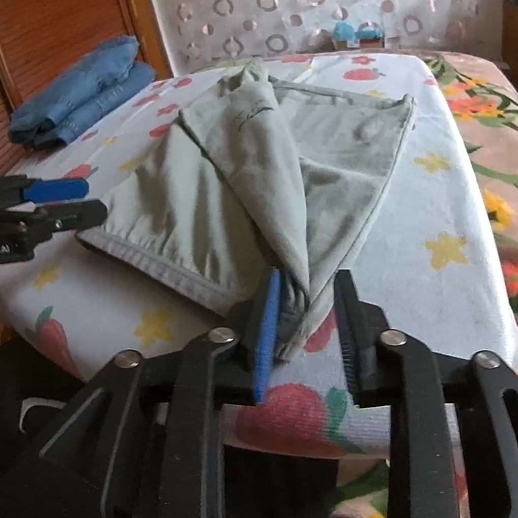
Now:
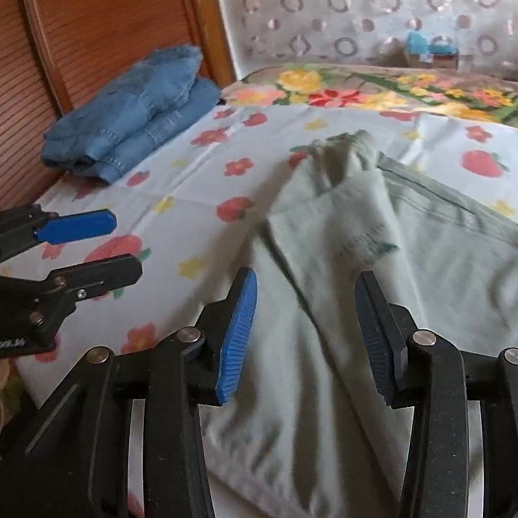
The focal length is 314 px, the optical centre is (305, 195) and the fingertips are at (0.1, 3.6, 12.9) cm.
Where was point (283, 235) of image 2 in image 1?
[192, 119]
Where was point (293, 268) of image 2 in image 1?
[198, 136]
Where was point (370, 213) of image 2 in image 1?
[254, 97]
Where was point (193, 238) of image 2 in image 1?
[131, 151]
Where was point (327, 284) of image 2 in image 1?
[222, 139]
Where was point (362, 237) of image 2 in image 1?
[247, 108]
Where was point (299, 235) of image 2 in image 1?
[203, 119]
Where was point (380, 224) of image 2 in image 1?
[261, 100]
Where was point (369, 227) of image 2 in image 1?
[253, 103]
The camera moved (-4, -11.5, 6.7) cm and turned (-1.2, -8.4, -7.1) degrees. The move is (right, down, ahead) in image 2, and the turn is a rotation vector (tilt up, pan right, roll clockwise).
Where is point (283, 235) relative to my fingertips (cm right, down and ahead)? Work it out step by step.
Match in image 1: (192, 119)
Lens distortion: small
With the camera's turn undone = (192, 119) rotated by (1.2, 8.4, 7.1) degrees = (251, 105)
Shift in y = 105 - 235 = -130 px
Pixels from centre = 105 - 195 = -90 px
Depth = (focal length * move down - pixels from centre * move ahead) / shift = (314 * (-11.5) - (-90) * 6.7) / (-130) = (-3611 - (-603)) / (-130) = -3008 / (-130) = 23.1 cm
Right of the camera = (x - centre x) * depth / focal length = (283 - 305) * 23.1 / 314 = -1.6 cm
Down from the camera = (y - centre y) * depth / focal length = (235 - 195) * 23.1 / 314 = 2.9 cm
Offset = (right, down, depth) - fingertips = (-1.6, 2.9, 23.1) - (0.1, 3.6, 12.9) = (-1.7, -0.7, 10.2) cm
Between the fingers? no
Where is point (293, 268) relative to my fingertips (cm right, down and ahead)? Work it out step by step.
Match in image 1: (198, 136)
Lens distortion: small
With the camera's turn undone = (198, 136) rotated by (1.2, 8.4, 7.1) degrees = (255, 122)
Shift in y = 122 - 268 = -146 px
Pixels from centre = 122 - 195 = -73 px
Depth = (focal length * move down - pixels from centre * move ahead) / shift = (314 * (-11.5) - (-73) * 6.7) / (-146) = (-3611 - (-489.1)) / (-146) = -3121.9 / (-146) = 21.4 cm
Right of the camera = (x - centre x) * depth / focal length = (293 - 305) * 21.4 / 314 = -0.8 cm
Down from the camera = (y - centre y) * depth / focal length = (268 - 195) * 21.4 / 314 = 5.0 cm
Offset = (right, down, depth) - fingertips = (-0.8, 5.0, 21.4) - (0.1, 3.6, 12.9) = (-0.9, 1.4, 8.5) cm
Between the fingers? no
